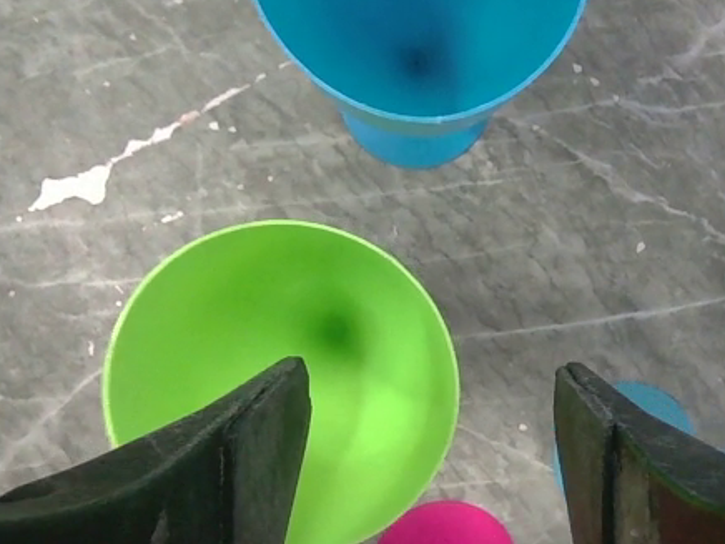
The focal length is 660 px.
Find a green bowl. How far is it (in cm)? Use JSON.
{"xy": [256, 293], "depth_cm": 21.0}
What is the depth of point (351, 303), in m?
0.249
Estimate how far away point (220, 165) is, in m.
0.309
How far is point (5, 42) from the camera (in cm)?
29.7
